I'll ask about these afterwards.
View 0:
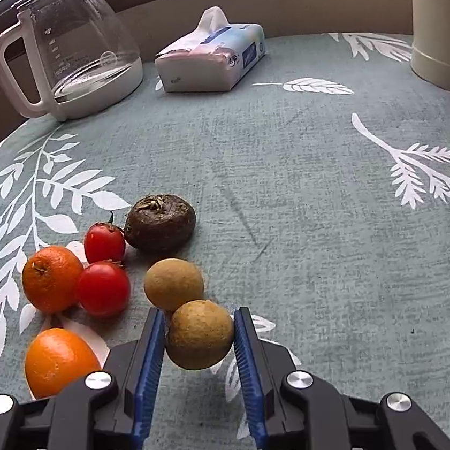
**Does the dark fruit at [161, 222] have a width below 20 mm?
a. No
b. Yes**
a

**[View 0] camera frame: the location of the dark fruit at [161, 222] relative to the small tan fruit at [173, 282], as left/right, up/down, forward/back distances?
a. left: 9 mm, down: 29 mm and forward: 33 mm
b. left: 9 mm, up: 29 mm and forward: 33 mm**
b

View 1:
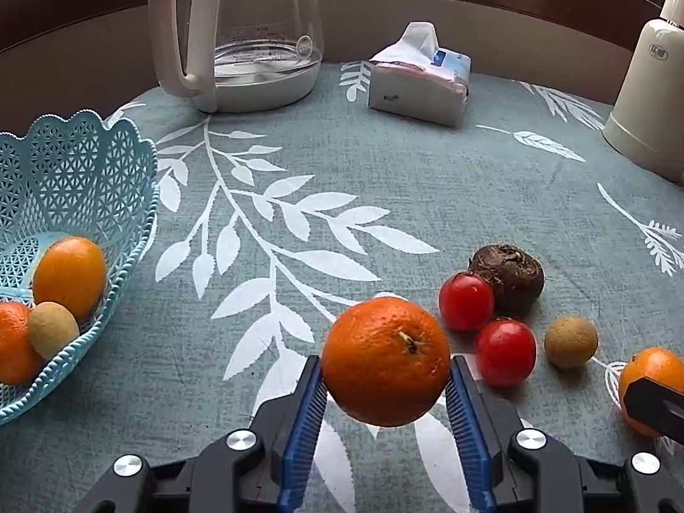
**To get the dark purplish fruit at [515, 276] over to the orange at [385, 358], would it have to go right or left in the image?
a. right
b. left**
b

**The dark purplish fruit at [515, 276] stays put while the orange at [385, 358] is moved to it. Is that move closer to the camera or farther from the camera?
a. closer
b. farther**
b

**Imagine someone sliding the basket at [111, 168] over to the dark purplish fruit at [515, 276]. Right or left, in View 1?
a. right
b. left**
a

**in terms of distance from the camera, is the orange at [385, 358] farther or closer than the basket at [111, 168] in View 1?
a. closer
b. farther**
a

